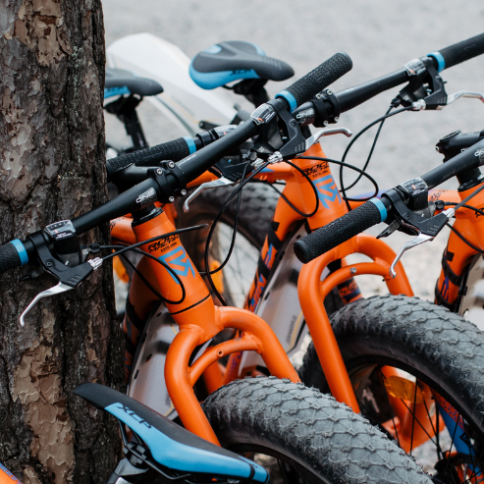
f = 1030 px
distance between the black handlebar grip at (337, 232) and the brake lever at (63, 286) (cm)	35
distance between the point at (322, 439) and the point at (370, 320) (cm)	27
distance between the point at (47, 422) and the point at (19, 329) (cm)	16
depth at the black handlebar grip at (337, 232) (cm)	129
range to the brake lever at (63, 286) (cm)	129
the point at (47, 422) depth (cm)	149
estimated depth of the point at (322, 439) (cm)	131
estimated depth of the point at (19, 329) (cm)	142
